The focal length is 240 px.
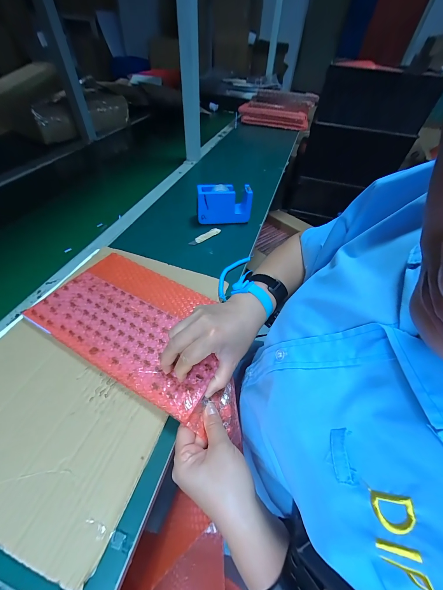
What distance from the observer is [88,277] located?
434mm

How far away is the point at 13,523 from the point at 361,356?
1.192 feet

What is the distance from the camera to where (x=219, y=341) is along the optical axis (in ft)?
0.92

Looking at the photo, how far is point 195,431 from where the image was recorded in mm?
284

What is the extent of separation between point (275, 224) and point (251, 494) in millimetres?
1528

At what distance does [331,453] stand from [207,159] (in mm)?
969

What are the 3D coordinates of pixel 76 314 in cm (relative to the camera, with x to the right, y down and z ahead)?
(-23.1, 3.1, 37.8)

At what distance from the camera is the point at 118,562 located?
223mm

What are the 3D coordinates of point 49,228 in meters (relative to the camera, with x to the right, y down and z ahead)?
(-0.546, -0.211, 0.761)

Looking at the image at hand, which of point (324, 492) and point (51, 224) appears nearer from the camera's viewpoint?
point (324, 492)

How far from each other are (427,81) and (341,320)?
1.71 m

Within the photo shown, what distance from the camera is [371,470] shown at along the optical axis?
155 mm

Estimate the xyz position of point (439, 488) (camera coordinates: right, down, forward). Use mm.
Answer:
(121, 108, 133)

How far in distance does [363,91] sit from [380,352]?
1653 millimetres

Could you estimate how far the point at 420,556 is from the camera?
122 mm

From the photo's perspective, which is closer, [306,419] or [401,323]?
[401,323]

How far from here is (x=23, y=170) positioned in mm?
761

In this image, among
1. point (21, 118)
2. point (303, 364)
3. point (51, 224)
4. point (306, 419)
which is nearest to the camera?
point (306, 419)

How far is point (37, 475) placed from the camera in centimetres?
25.4

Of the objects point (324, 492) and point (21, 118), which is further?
point (21, 118)

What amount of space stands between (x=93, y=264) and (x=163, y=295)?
183mm

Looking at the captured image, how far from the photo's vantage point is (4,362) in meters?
0.34

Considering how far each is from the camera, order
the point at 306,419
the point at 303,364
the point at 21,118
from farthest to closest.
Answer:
1. the point at 21,118
2. the point at 303,364
3. the point at 306,419
